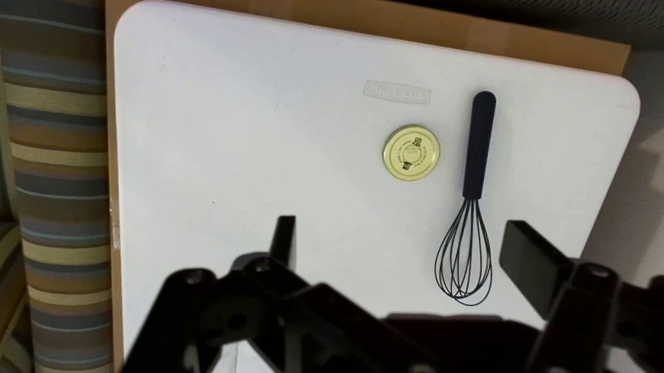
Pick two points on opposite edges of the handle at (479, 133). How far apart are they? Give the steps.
Actual size ≈ 12.4 cm
Edge pixels: (470, 198), (486, 91)
Size in the image = sqrt((486 - 470)^2 + (198 - 91)^2) = 108 px
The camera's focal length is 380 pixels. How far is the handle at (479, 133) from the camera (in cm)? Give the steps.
Depth = focal length * actual size / size in the image = 380 * 12.4 / 108 = 43.6 cm
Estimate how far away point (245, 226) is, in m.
0.467
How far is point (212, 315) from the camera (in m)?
0.102
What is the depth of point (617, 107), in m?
0.459
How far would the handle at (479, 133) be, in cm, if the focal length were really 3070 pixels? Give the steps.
Depth = focal length * actual size / size in the image = 3070 * 12.4 / 108 = 352.5 cm
